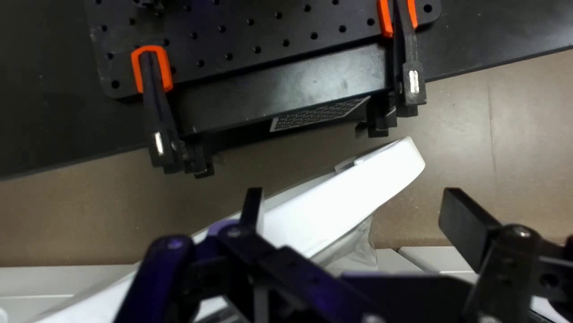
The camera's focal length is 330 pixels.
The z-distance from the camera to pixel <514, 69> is 106.2 centimeters.
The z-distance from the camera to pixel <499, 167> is 105.6 centimeters.
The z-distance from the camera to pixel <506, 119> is 106.0 centimeters.
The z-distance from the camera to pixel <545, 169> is 105.5 centimeters.
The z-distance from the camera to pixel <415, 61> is 26.2 centimeters.
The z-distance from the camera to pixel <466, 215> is 13.8 centimeters.
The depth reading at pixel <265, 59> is 27.9 centimeters.
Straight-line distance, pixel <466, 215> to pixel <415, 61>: 16.3 centimeters.
